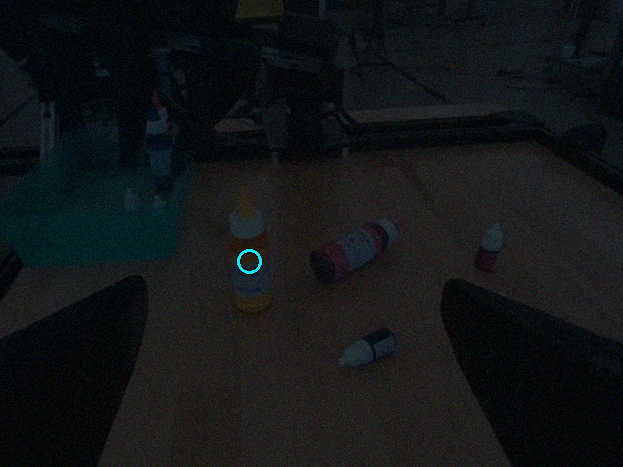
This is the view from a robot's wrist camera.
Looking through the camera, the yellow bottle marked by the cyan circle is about 35 cm away.
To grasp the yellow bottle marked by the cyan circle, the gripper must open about 3 cm.
